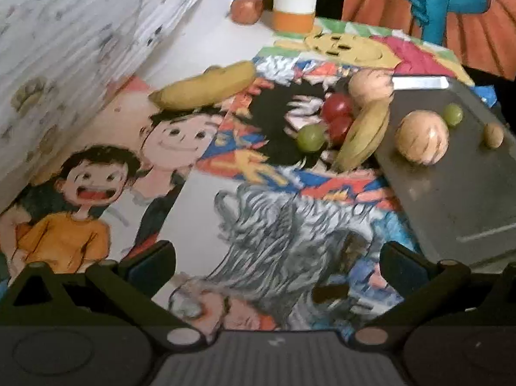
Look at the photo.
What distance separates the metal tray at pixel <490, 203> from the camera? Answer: 25.5 cm.
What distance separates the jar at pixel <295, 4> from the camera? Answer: 51.9 cm.
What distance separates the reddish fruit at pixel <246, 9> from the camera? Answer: 56.2 cm.
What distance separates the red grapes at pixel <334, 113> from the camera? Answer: 32.2 cm.
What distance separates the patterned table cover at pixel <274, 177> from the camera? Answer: 26.3 cm.
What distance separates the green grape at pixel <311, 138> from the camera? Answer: 28.5 cm.
